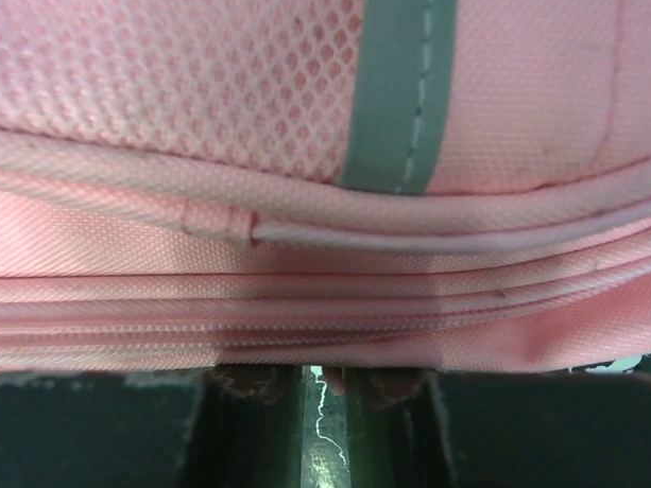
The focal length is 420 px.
The bag seen at (198, 94) or point (280, 274), farther from camera? Tell me briefly. -> It's point (280, 274).
Please estimate how far the bag seen at (198, 94) lies from point (229, 327). Tell me briefly. -> Close to 1.7 inches.
Work out how far point (507, 132) is from point (280, 274). Tell me briefly. -> That's roughly 1.8 inches.
For this image, determine the depth of point (229, 327). Tell me briefly. -> 3.2 inches from the camera.
